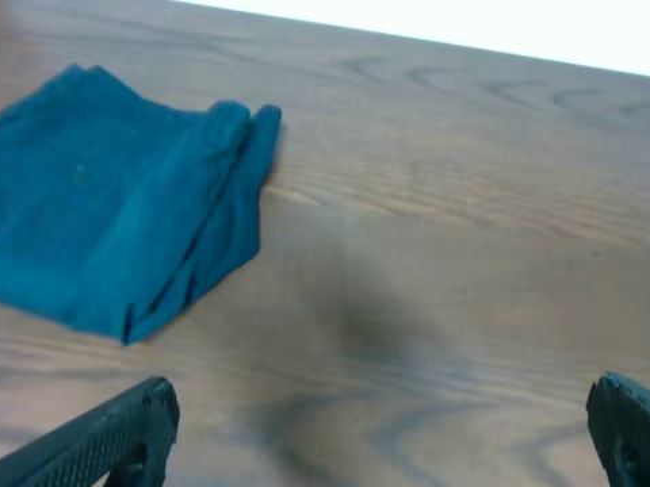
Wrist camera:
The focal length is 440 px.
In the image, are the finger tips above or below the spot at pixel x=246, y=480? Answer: The finger tips appear above the spot at pixel x=246, y=480 in the image.
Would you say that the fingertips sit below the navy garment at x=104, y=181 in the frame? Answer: Yes.
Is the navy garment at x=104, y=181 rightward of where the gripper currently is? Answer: no
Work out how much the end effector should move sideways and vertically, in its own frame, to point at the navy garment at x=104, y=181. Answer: To line the gripper up with the navy garment at x=104, y=181 in its own frame, it should move 25.0 centimeters to the left and 5.0 centimeters down.
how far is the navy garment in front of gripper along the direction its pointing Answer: The approach-axis offset between the TCP and the navy garment is 30.5 centimeters.
